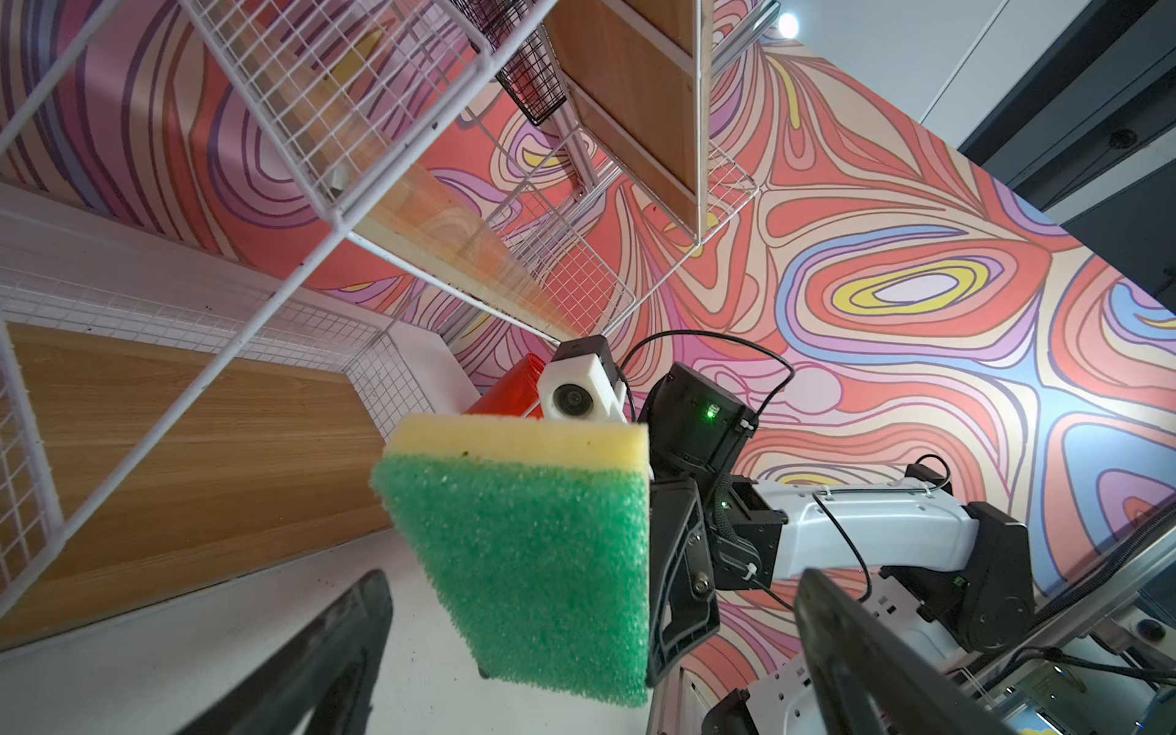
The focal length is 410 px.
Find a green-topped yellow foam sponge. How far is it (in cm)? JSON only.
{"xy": [516, 501], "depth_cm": 9.4}
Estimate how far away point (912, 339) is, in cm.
68.1
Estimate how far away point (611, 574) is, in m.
0.104
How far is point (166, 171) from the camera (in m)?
0.422
